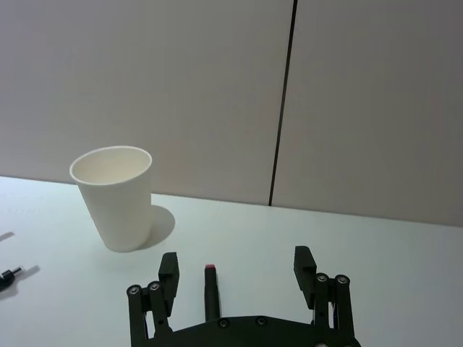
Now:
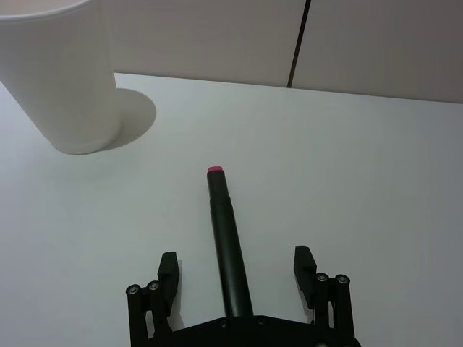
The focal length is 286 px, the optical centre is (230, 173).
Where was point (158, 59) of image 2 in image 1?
[180, 186]
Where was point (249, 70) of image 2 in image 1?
[241, 194]
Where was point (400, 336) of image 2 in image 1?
out of view
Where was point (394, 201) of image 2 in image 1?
hidden
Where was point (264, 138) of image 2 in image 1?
[247, 244]
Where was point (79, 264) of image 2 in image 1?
[116, 329]
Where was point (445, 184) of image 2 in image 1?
[376, 282]
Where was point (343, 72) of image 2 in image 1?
[307, 197]
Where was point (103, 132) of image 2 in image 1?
[139, 238]
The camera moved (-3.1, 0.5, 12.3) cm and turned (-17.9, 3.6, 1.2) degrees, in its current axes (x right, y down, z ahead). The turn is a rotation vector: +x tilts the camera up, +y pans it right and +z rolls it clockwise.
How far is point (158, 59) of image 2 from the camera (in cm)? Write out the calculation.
Same point in image 1: (180, 186)
Lens distortion: small
Corrected for the turn = (180, 186) rotated by (17.9, -3.6, -1.2) degrees = (158, 96)
Disparity in y = 96 - 59 = 37 px
Pixels from centre = 96 - 173 = -77 px
Depth = (focal length * move down - pixels from centre * move ahead) / disparity = (286 * 0.5 - (-77) * 12.3) / 37 = (143 - (-947.1)) / 37 = 1090.1 / 37 = 29.5 cm
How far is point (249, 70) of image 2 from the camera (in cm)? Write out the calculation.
Same point in image 1: (241, 194)
Lens distortion: small
Corrected for the turn = (241, 194) rotated by (17.9, -3.6, -1.2) degrees = (222, 103)
Disparity in y = 103 - 70 = 33 px
Pixels from centre = 103 - 173 = -70 px
Depth = (focal length * move down - pixels from centre * move ahead) / disparity = (286 * 0.5 - (-70) * 12.3) / 33 = (143 - (-861)) / 33 = 1004 / 33 = 30.4 cm
